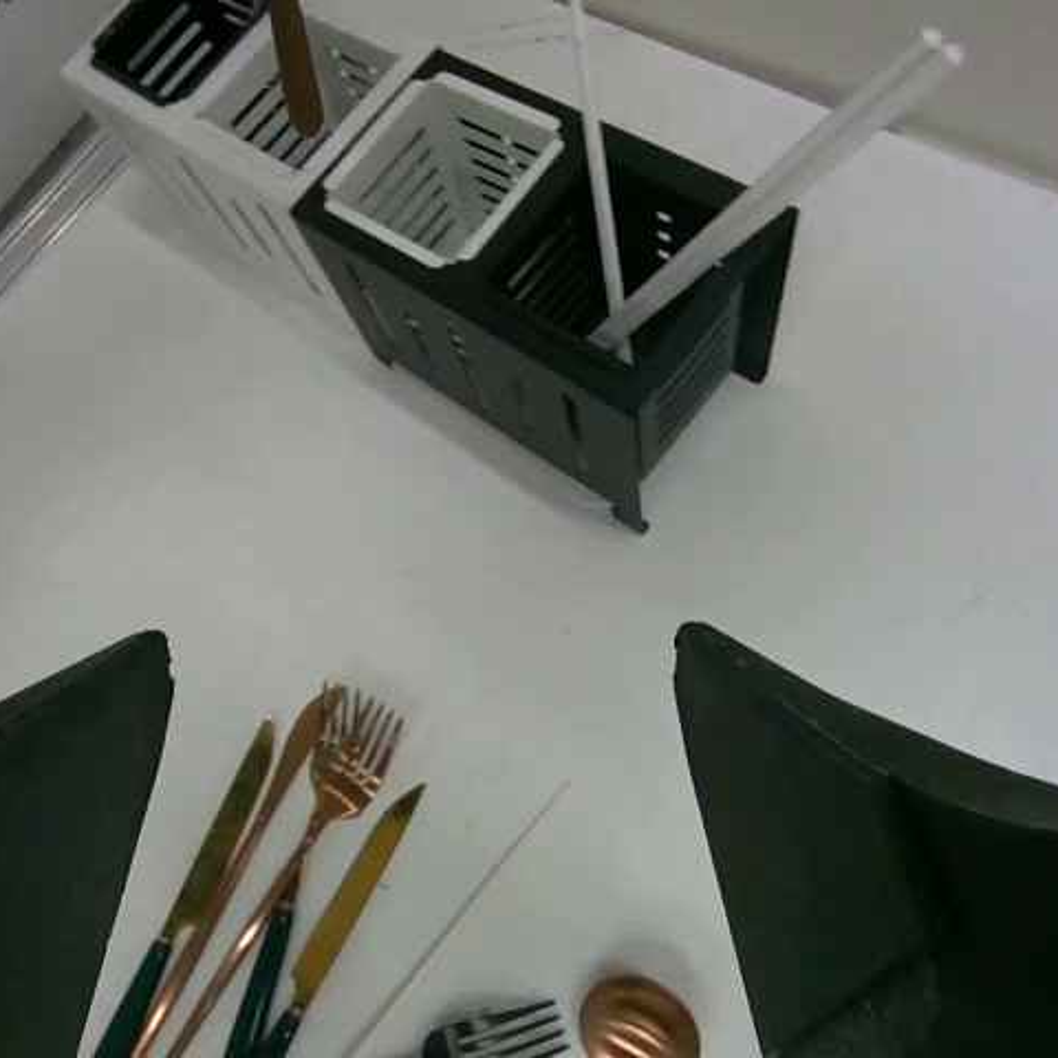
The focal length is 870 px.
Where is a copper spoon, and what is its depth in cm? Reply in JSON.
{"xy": [631, 1015], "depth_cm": 34.6}
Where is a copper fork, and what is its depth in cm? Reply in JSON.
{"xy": [355, 772], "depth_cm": 42.6}
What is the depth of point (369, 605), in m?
0.46
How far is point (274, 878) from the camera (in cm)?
41.9
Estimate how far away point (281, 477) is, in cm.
49.5
